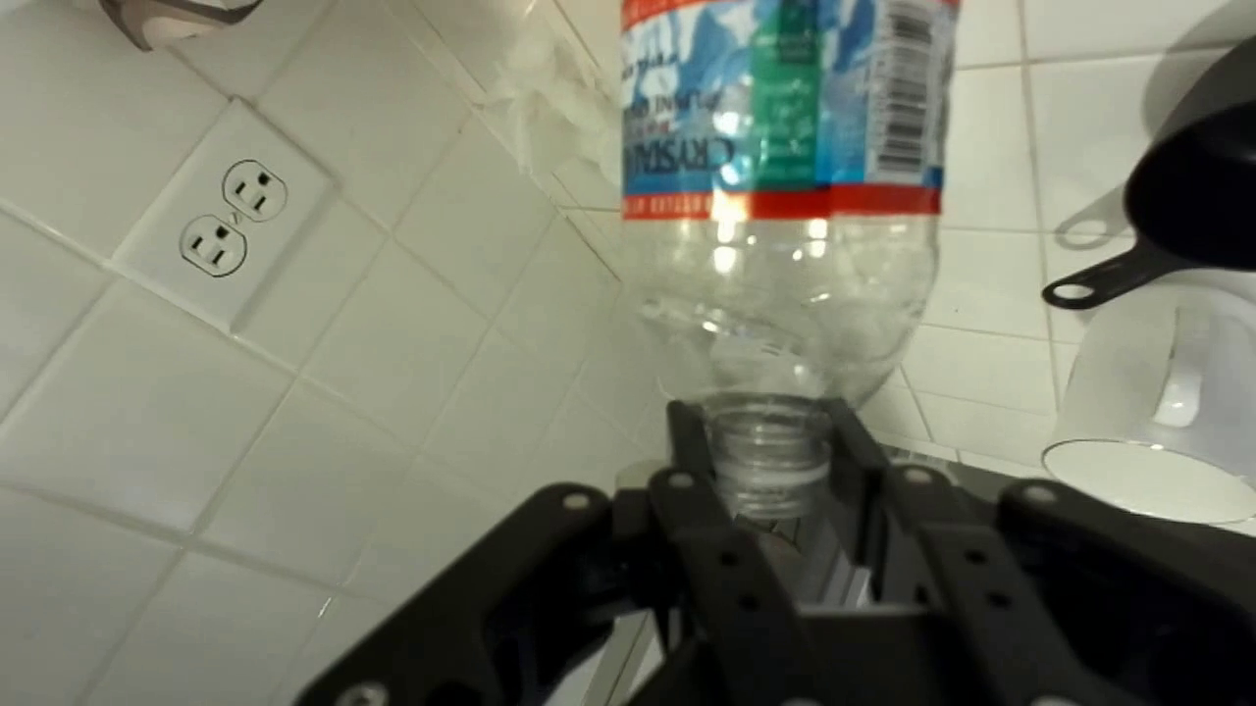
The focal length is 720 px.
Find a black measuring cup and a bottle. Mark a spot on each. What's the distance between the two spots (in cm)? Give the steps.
Black measuring cup: pixel (1192, 179), depth ~ 27.3 cm
Bottle: pixel (782, 96), depth ~ 11.8 cm
Offset in the image plane ~ 18.9 cm
Depth offset = 27.3 - 11.8 = 15.5 cm
Total distance = sqrt(offset in the image plane**2 + depth offset**2) = sqrt(18.9**2 + 15.5**2) = 24.4 cm
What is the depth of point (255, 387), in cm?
43.7
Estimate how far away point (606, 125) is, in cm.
42.6
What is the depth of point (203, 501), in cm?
42.6
